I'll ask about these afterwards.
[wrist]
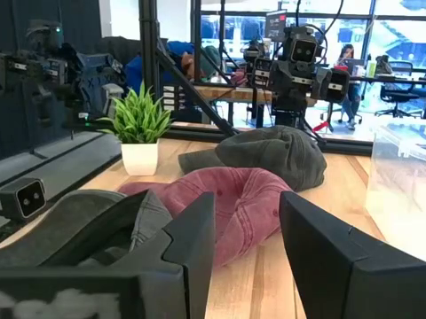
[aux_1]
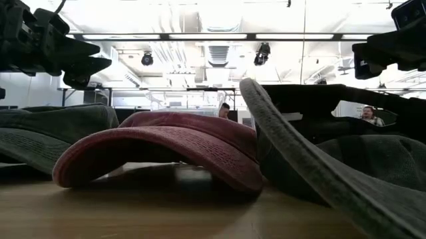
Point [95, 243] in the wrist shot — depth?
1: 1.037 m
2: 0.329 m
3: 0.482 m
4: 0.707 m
2: 0.329 m

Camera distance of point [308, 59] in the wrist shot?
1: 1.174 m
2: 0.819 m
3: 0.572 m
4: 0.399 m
3: 0.572 m

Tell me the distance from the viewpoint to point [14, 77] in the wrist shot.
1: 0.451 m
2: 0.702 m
2: 0.702 m

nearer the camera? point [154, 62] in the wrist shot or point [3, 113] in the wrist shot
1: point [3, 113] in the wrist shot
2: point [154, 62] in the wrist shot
2: point [154, 62] in the wrist shot

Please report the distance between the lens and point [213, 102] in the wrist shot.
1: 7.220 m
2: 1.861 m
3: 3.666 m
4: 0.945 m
2: 1.861 m

